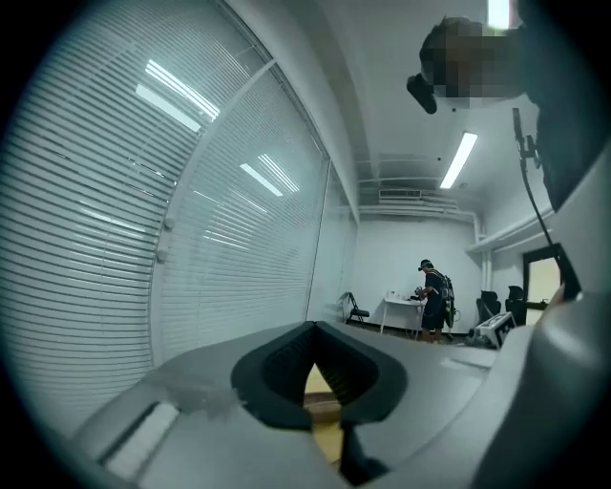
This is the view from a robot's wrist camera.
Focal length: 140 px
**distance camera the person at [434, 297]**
193.9 cm

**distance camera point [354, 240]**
319.7 cm

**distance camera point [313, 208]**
130.4 cm

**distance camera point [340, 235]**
208.4 cm

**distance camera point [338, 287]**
219.3 cm

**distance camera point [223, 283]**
56.4 cm

